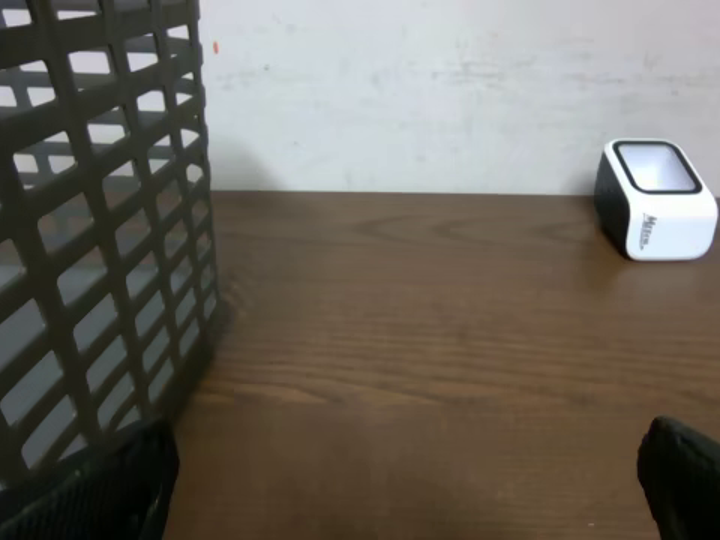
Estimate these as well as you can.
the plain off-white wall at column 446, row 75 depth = 54.2cm.
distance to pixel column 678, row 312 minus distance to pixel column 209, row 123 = -20.8cm.
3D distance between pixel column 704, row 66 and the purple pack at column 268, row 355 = Not visible.
